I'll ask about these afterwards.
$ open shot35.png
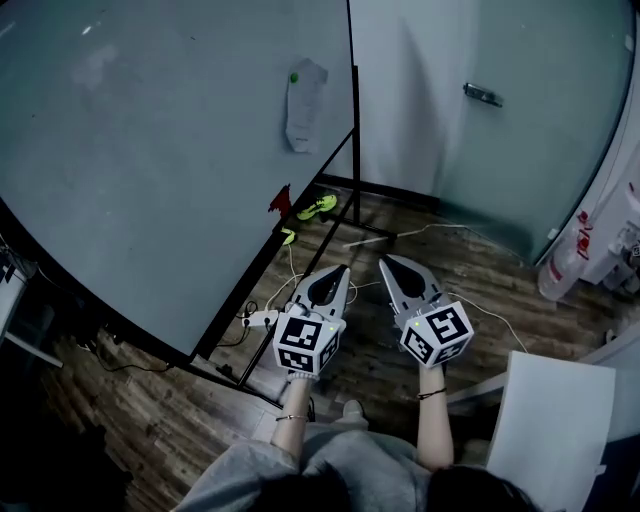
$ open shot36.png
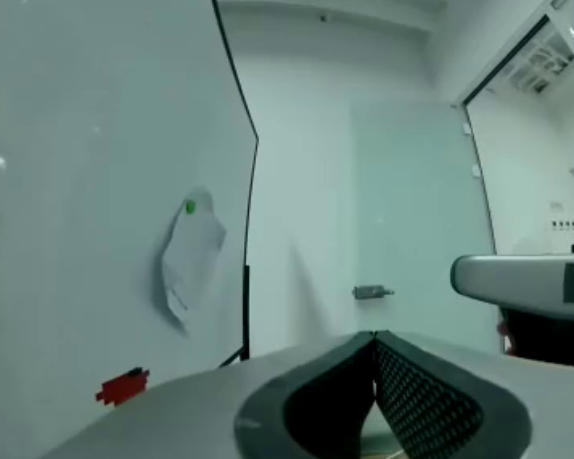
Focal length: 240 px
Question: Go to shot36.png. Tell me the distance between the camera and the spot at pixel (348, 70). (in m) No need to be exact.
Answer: 1.8

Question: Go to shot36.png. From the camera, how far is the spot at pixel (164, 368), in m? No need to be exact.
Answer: 0.4

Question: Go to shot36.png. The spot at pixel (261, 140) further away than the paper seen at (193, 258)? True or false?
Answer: true

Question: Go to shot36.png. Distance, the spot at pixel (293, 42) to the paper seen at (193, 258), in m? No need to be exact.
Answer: 2.1

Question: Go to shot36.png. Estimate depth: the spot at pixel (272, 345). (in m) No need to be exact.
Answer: 1.4

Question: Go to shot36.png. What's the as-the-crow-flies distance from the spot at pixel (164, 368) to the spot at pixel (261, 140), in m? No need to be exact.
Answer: 1.5

